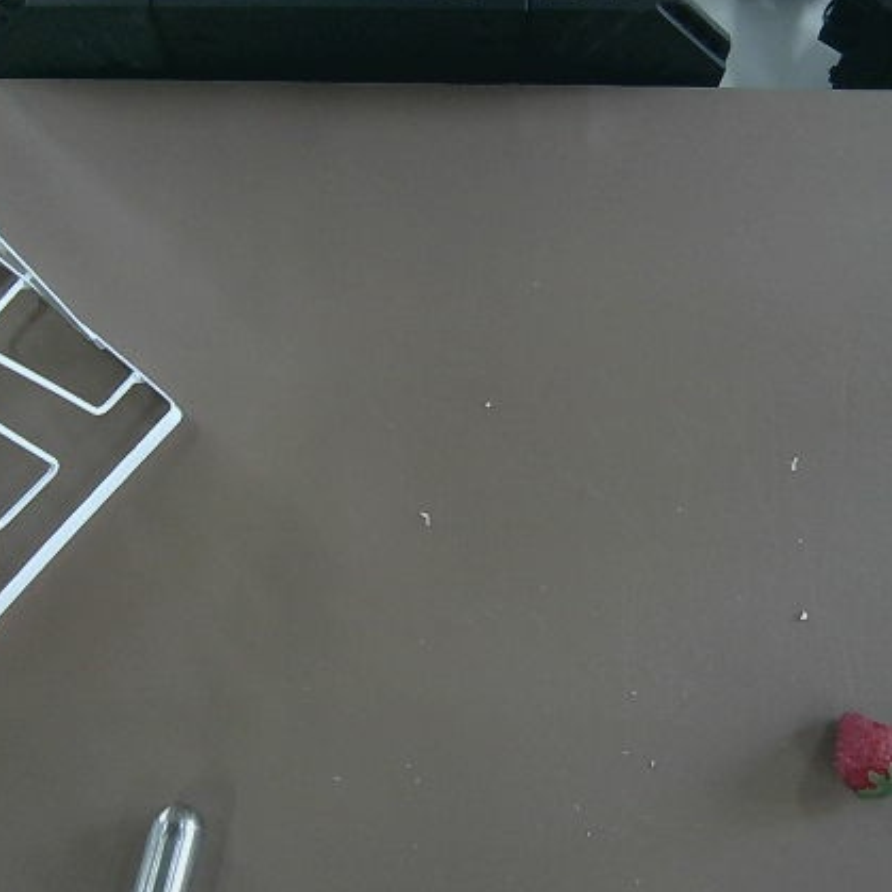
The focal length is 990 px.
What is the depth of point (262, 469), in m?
0.47
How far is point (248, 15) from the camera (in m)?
0.49
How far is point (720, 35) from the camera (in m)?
0.50
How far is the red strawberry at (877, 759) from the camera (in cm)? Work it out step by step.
Physical size ≈ 3.0 cm
Edges: (877, 722), (877, 797)
Size in pixels = 797 − 722 = 75 px
Depth = focal length × physical size / size in pixels = 990 × 3.0 / 75 = 39.6 cm
